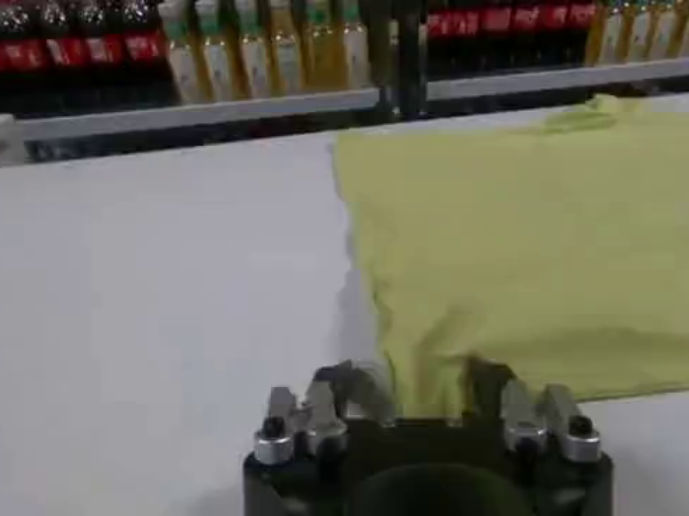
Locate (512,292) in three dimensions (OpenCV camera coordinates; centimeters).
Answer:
(10.3, 2.1, 27.5)

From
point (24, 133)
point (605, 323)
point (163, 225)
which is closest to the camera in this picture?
point (605, 323)

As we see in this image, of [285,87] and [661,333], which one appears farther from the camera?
[285,87]

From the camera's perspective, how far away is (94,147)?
118.8 centimetres

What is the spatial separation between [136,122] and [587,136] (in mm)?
867

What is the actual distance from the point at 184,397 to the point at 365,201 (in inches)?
8.84

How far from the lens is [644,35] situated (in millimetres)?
1061

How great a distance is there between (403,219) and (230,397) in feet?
0.645

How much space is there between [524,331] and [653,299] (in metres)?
0.087

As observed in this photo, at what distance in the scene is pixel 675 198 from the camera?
36.5cm

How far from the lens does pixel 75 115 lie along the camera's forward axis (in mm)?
970

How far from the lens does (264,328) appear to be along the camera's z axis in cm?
27.1

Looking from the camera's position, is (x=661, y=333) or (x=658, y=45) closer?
(x=661, y=333)

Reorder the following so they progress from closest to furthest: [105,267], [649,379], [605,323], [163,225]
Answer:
[649,379] → [605,323] → [105,267] → [163,225]

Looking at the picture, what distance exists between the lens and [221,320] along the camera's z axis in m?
0.281

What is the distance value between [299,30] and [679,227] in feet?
2.906

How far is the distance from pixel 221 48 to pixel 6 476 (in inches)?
36.76

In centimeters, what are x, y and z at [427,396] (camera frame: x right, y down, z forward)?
(3.6, 6.0, 19.9)

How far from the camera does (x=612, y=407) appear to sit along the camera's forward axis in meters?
0.201

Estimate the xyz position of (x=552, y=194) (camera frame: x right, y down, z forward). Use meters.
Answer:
(0.181, -0.055, 0.389)

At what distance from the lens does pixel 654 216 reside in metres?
0.343

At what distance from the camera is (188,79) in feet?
3.246
